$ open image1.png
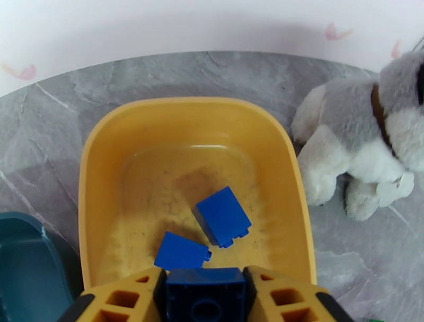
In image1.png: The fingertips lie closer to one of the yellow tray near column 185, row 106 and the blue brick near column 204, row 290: the blue brick.
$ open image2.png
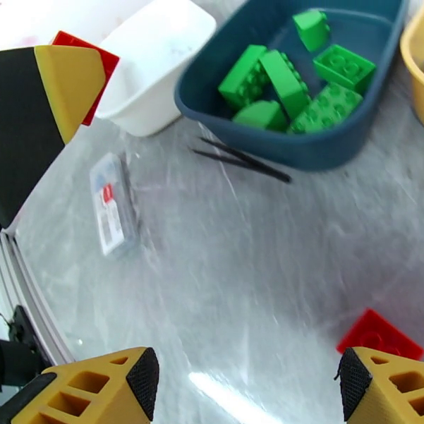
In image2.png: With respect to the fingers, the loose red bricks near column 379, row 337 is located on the right.
